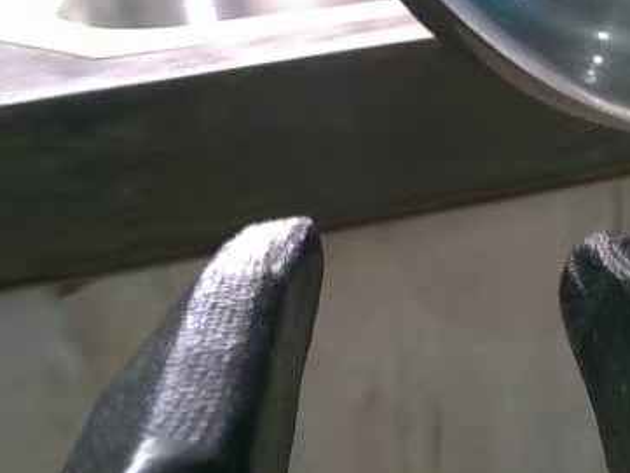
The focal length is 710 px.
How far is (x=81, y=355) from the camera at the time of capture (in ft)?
1.291

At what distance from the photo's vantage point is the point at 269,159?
12.40 inches

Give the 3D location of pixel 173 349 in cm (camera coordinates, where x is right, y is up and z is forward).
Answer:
(-1.3, -1.1, 7.0)

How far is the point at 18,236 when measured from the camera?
324mm

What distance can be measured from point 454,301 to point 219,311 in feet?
1.116

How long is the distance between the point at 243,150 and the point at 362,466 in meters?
0.265

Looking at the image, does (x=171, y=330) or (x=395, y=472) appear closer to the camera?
(x=171, y=330)

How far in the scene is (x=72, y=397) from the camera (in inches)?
16.20

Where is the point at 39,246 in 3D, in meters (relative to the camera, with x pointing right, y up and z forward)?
(-0.120, -0.004, 0.329)

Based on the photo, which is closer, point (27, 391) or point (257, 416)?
point (257, 416)

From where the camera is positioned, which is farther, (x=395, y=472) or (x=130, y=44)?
(x=395, y=472)

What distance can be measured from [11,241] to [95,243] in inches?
1.33

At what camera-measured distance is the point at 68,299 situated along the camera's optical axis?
0.368 metres

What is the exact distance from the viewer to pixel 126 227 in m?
0.328

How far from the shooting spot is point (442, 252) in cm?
37.6

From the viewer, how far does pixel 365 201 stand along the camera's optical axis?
33.2cm

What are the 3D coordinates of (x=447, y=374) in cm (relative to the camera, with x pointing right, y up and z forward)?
(8.2, -8.5, 43.8)

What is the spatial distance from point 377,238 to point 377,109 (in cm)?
8.2

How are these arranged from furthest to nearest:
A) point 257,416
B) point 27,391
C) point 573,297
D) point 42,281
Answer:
point 27,391 > point 42,281 > point 573,297 > point 257,416

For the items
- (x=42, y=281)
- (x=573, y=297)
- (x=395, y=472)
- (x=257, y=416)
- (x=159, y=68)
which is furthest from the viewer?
(x=395, y=472)

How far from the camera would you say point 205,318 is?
72mm

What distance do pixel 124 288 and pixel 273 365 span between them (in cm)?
30.7

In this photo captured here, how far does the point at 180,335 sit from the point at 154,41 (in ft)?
0.927
